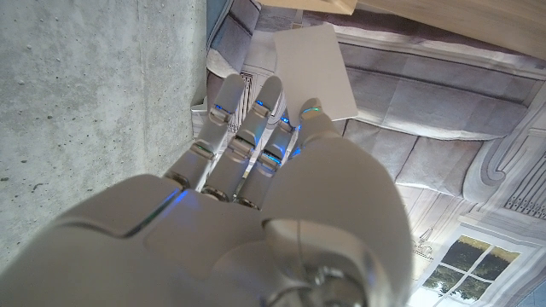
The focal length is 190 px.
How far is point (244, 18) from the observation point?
0.492 metres

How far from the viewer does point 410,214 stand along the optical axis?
626 millimetres

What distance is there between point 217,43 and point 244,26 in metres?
0.084

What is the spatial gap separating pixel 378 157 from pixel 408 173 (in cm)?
10.5

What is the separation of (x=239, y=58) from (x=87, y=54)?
31.9 cm

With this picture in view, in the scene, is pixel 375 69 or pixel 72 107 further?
pixel 375 69

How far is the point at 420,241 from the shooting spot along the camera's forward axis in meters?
0.653

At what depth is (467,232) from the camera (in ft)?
1.944

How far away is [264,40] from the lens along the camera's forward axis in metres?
0.517

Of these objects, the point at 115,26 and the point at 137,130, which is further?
the point at 137,130

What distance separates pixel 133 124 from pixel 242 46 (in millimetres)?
331

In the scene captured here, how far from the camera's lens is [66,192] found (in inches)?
13.77

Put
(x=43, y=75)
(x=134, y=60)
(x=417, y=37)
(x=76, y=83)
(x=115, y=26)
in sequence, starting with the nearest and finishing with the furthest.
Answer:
(x=43, y=75)
(x=76, y=83)
(x=115, y=26)
(x=134, y=60)
(x=417, y=37)

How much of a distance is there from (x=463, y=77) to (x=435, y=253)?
531 mm

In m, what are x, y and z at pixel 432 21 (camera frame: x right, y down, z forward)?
(0.351, -0.271, 0.407)

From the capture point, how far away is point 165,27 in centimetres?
45.4

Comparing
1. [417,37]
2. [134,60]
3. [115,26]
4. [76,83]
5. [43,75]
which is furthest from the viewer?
[417,37]

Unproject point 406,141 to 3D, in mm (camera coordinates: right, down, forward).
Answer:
(377, -43, 519)

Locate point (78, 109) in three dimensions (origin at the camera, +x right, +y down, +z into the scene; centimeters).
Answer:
(-33.1, -7.8, 32.8)

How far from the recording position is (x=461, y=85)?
457 mm

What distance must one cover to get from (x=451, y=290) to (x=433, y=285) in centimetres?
5.3

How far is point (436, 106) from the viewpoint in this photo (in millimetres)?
479

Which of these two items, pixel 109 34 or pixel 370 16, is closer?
pixel 109 34
